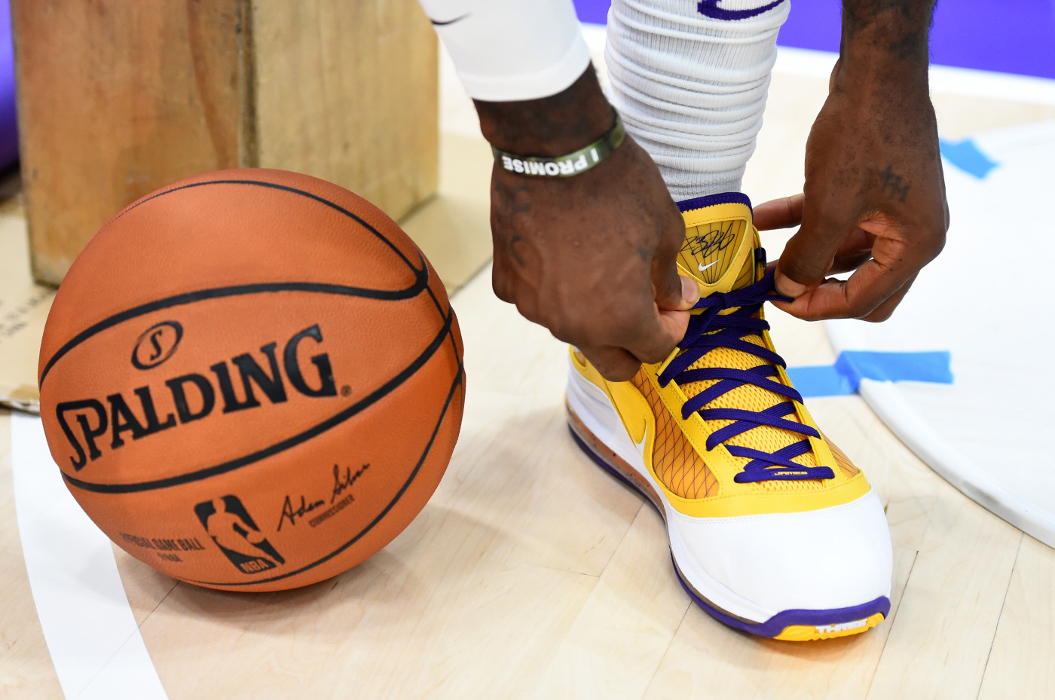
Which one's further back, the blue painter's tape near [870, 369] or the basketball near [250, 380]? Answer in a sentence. Of the two, the blue painter's tape near [870, 369] and the basketball near [250, 380], the farther is the blue painter's tape.
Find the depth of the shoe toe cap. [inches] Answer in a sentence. The shoe toe cap has a depth from the camera of 31.2 in.
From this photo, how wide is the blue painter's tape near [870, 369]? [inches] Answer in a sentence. The blue painter's tape near [870, 369] has a width of 0.8 in.
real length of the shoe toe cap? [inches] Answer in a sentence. Taking its longest dimension, the shoe toe cap measures about 4.8 in.
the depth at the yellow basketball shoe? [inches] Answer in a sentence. In camera coordinates, the yellow basketball shoe has a depth of 33.0 in.
